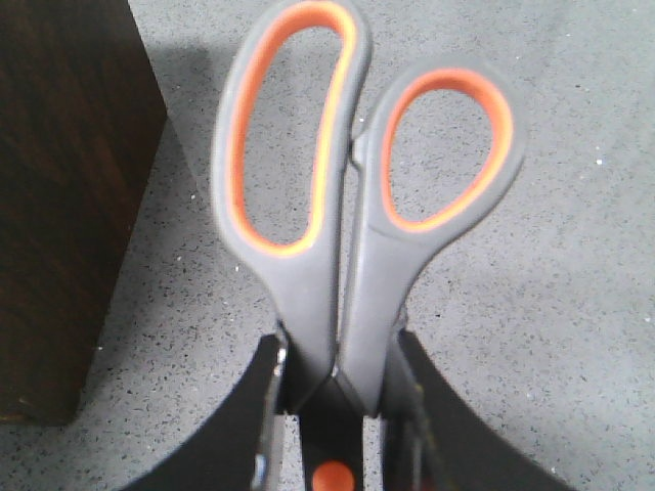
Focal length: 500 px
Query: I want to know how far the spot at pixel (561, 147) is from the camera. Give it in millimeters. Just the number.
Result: 406
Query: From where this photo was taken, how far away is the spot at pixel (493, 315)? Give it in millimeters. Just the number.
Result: 325
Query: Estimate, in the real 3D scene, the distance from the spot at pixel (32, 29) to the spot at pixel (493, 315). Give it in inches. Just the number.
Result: 11.9
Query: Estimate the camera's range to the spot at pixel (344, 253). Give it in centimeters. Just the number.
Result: 35.3
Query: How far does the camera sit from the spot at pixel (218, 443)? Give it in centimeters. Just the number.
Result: 7.0
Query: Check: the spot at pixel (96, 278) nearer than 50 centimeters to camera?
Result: yep
